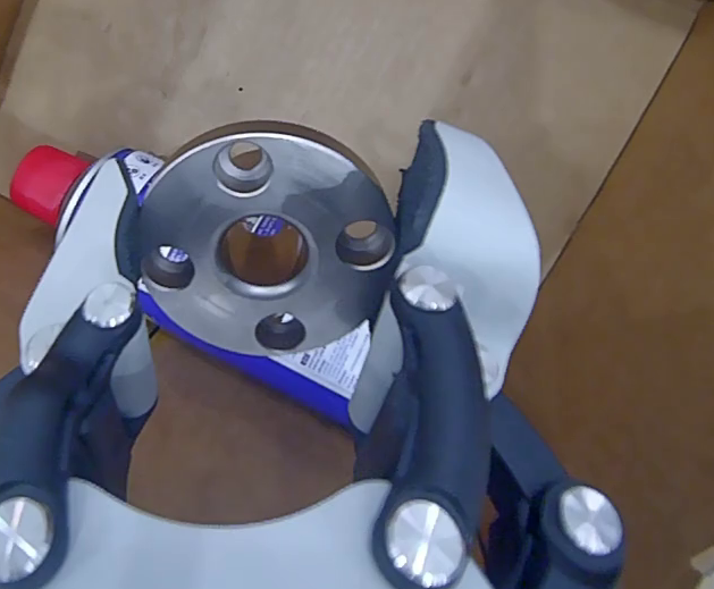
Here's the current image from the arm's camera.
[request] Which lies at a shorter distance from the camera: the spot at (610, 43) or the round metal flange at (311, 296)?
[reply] round metal flange at (311, 296)
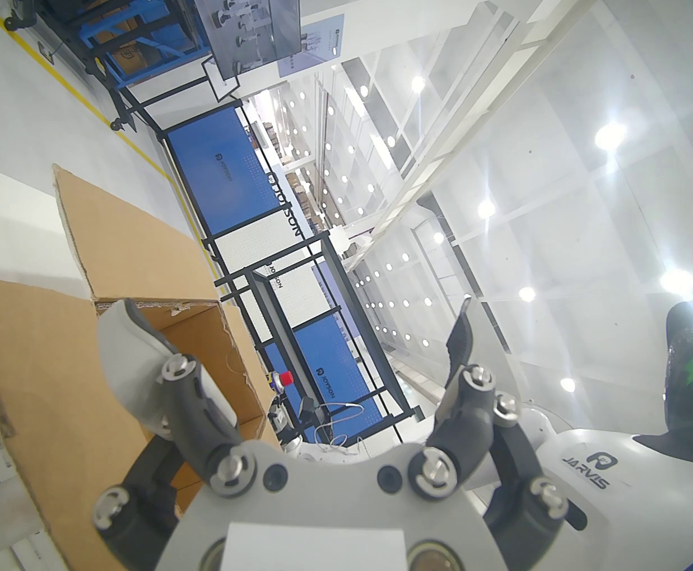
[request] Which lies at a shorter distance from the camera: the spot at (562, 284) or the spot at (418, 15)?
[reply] spot at (418, 15)
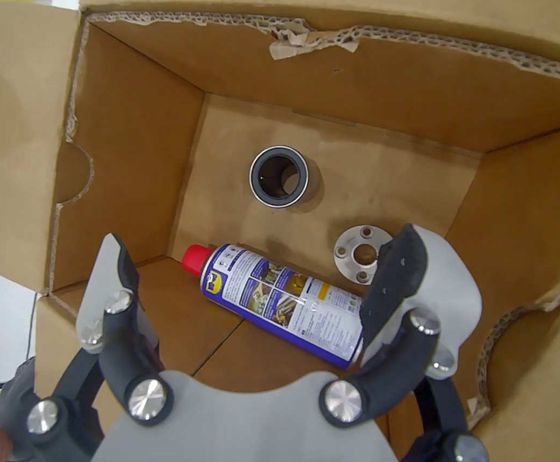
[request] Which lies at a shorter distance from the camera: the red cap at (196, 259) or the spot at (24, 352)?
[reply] red cap at (196, 259)
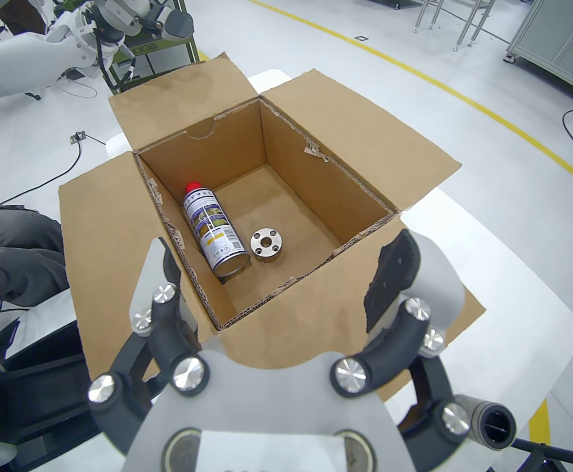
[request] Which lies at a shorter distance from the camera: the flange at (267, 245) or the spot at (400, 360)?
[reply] spot at (400, 360)
